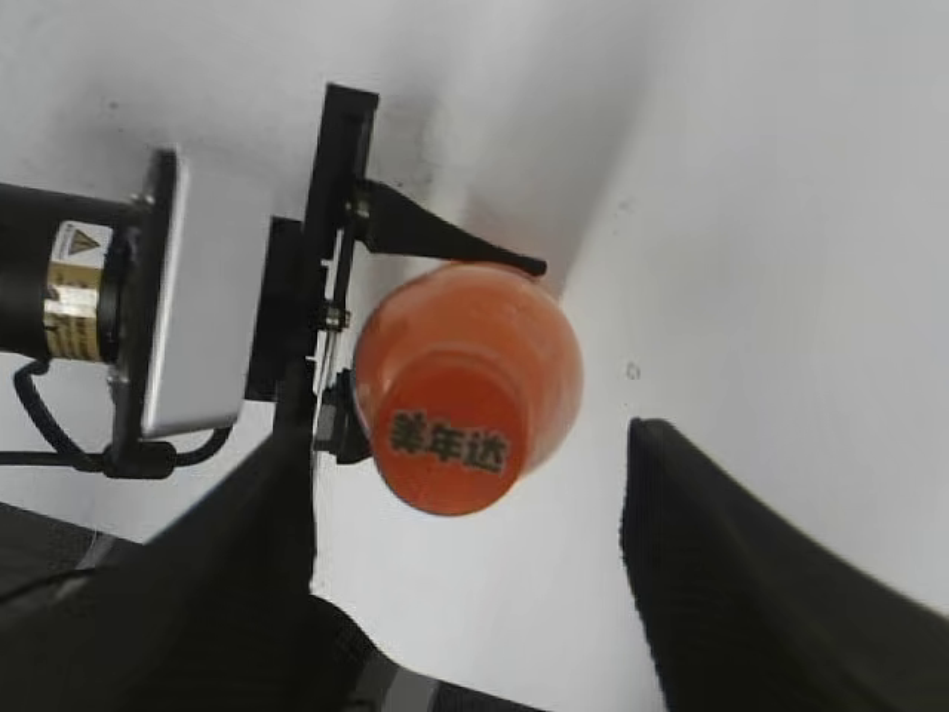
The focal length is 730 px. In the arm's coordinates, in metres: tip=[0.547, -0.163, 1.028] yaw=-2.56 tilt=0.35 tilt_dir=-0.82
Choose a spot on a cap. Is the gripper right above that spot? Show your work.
Cap: pixel (447, 436)
Spot straight below the gripper: (471, 479)
Gap right in the picture ~ -0.004 m
Gap up in the picture ~ 0.007 m
Picture right, in the arm's axes = (cos(yaw), sin(yaw)) = (cos(-2.56), sin(-2.56)) = (-0.836, -0.549)
Picture up, in the arm's axes = (-sin(yaw), cos(yaw)) = (0.549, -0.836)
Move = gap right * picture right + gap up * picture up = -0.004 * (-0.836, -0.549) + 0.007 * (0.549, -0.836) = (0.007, -0.004) m
Target = tip + move = (0.547, -0.163) + (0.007, -0.004) = (0.554, -0.167) m
Distance to move = sqrt(0.007**2 + (-0.004)**2) = 0.008 m
Lined up (within 0.02 m)? 0.008 < 0.02, so yes
